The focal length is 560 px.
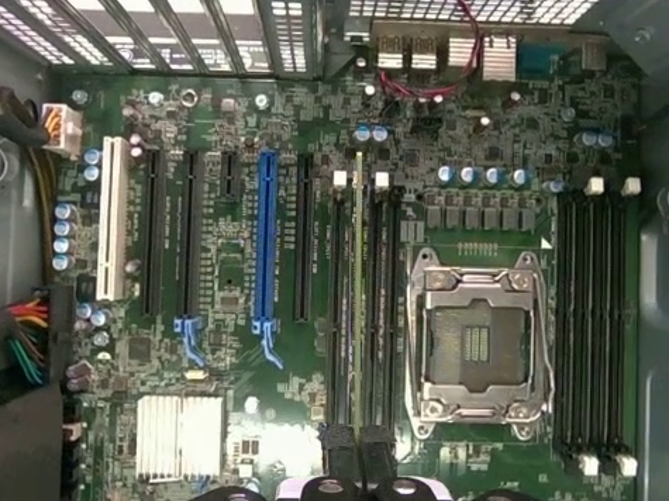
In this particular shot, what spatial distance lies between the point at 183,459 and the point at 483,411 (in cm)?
16.1

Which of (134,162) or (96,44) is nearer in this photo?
(96,44)

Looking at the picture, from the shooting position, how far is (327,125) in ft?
0.999

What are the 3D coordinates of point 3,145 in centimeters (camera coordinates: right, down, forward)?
(-15.5, -4.9, 25.5)

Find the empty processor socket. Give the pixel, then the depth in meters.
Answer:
(479, 341), 0.303 meters

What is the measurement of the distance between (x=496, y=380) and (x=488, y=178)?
11.0 cm

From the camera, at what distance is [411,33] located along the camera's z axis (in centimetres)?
28.1

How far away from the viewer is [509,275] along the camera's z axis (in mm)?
303

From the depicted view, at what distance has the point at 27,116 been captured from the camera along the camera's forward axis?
0.862 ft

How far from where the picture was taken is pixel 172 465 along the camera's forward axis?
29.2 centimetres

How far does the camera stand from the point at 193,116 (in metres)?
0.302

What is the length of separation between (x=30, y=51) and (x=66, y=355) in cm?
15.5

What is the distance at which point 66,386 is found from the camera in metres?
0.290

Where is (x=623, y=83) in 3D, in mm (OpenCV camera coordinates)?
(163, -95, 310)

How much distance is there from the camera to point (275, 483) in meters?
0.301

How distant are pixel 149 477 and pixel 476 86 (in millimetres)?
273

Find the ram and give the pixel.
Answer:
(359,299)

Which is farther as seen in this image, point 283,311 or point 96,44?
point 283,311
